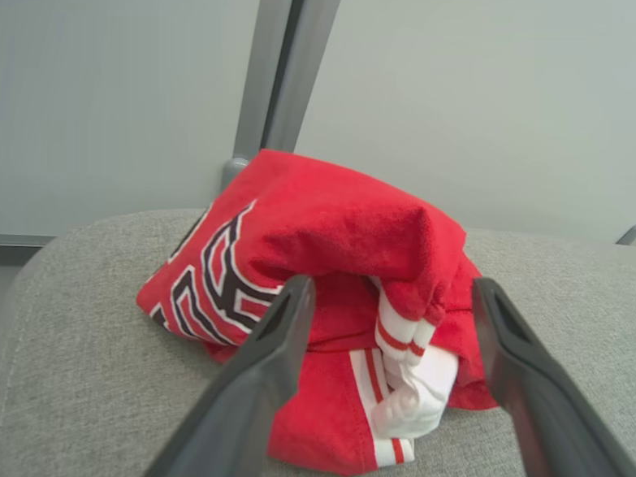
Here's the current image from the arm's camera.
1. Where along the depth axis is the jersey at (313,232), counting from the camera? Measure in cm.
roughly 13.7 centimeters
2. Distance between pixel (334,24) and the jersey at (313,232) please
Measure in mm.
roughly 415 millimeters
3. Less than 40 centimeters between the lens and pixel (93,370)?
yes
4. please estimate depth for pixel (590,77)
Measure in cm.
roughly 57.9 centimeters
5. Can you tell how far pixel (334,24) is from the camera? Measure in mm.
roughly 470 millimeters
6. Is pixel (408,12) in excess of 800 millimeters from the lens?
no
